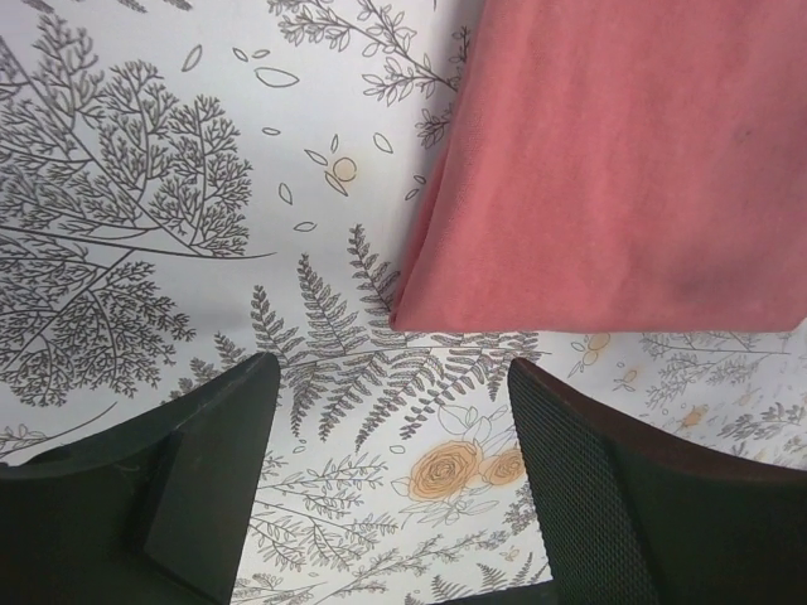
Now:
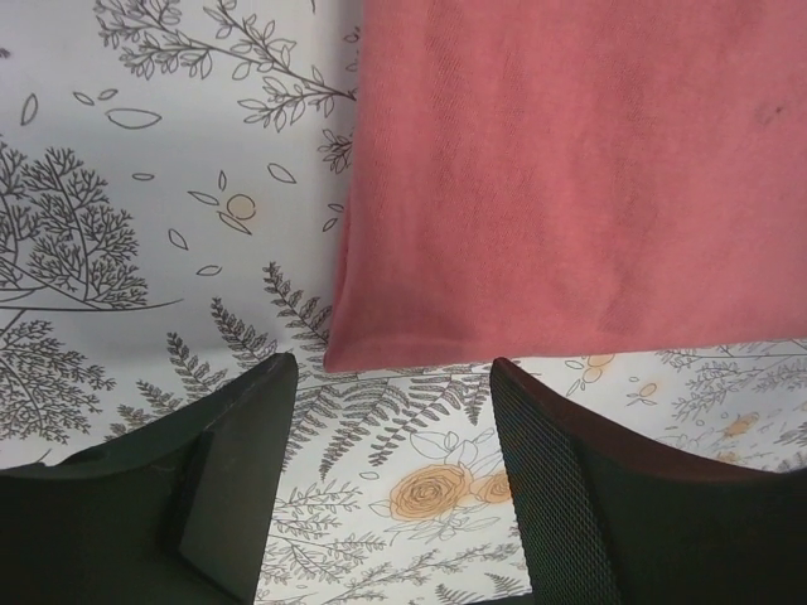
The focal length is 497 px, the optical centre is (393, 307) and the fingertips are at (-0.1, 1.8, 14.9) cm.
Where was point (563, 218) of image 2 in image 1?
[597, 203]
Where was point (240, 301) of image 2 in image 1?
[324, 259]
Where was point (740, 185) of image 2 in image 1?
[720, 190]
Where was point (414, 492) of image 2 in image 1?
[432, 469]
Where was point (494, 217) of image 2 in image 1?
[548, 197]
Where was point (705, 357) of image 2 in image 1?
[674, 348]
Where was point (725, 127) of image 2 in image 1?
[715, 140]
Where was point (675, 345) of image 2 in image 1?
[660, 329]
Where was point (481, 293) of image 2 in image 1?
[527, 264]
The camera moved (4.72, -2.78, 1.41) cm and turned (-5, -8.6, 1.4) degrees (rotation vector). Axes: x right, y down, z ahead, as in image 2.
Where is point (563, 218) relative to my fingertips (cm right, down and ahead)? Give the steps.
In image 1: (597, 203)
Lens distortion: small
Corrected for the turn = (597, 203) rotated by (5, 8.6, -1.4) degrees = (694, 140)
Parallax in x = 694 - 563 = 131 px
Pixels from centre = 694 - 393 = 301 px
Depth = (focal length * move right - pixels from centre * move ahead) / parallax = (497 * 4.72 - 301 * 1.41) / 131 = (2345.84 - 424.41) / 131 = 1921.43 / 131 = 14.7 cm
Right of the camera = (x - centre x) * depth / focal length = (563 - 393) * 14.7 / 497 = 5.0 cm
Down from the camera = (y - centre y) * depth / focal length = (218 - 307) * 14.7 / 497 = -2.6 cm
From the fingertips = (right, down, depth) - fingertips = (5.0, -2.6, 14.7) - (-0.1, 1.8, 14.9) = (5.1, -4.4, -0.2) cm
Would the fingertips close on that exact spot? no
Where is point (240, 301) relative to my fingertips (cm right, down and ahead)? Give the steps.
In image 1: (324, 259)
Lens distortion: small
Corrected for the turn = (324, 259) rotated by (5, 8.6, -1.4) degrees = (397, 216)
Parallax in x = 397 - 240 = 157 px
Pixels from centre = 397 - 393 = 4 px
Depth = (focal length * move right - pixels from centre * move ahead) / parallax = (497 * 4.72 - 4 * 1.41) / 157 = (2345.84 - 5.64) / 157 = 2340.2 / 157 = 14.9 cm
Right of the camera = (x - centre x) * depth / focal length = (240 - 393) * 14.9 / 497 = -4.6 cm
Down from the camera = (y - centre y) * depth / focal length = (301 - 307) * 14.9 / 497 = -0.2 cm
From the fingertips = (right, down, depth) - fingertips = (-4.6, -0.2, 14.9) - (-0.1, 1.8, 14.9) = (-4.5, -2.0, 0.0) cm
Would the fingertips close on that exact spot? maybe
